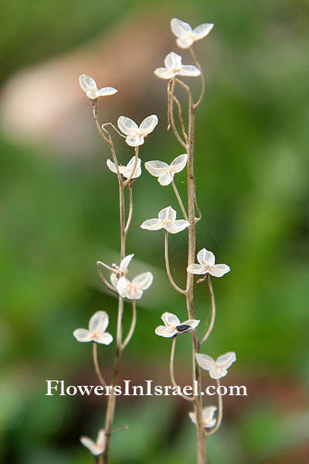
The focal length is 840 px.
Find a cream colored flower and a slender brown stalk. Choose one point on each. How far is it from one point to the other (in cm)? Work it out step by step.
Cream colored flower: at (166, 222), depth ≈ 15.6 cm
Slender brown stalk: at (120, 298), depth ≈ 15.9 cm
Gap across the image ≈ 1.7 cm
Depth gap = 15.9 - 15.6 = 0.3 cm
Total distance = √(gap across the image² + depth gap²) = √(1.7² + 0.3²) = 1.7 cm
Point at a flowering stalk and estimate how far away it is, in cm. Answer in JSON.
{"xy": [117, 272], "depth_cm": 15.5}
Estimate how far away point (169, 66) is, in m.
0.147
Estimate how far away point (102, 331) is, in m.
0.164
